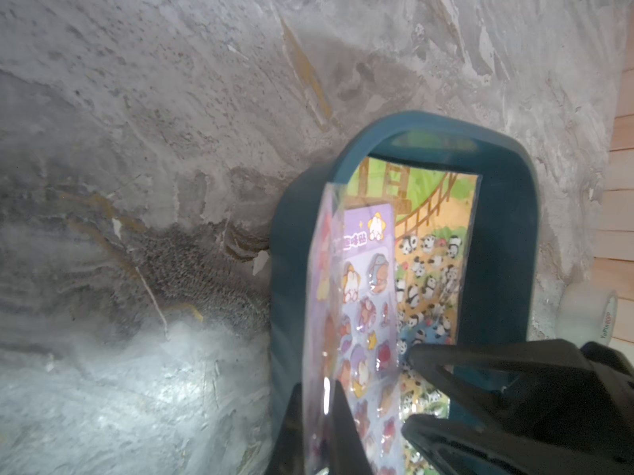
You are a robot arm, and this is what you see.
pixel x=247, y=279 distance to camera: 136 millimetres.
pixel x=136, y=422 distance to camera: 116 millimetres.
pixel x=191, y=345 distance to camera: 125 millimetres.
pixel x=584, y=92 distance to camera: 353 millimetres.
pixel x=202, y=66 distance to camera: 116 millimetres.
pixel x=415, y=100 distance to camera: 186 millimetres.
